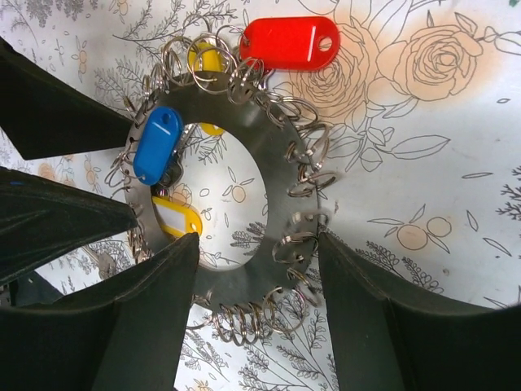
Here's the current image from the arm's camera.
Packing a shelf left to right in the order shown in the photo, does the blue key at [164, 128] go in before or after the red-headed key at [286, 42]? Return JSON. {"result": "before"}
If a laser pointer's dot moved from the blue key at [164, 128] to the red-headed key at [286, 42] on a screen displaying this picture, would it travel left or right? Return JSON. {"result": "right"}
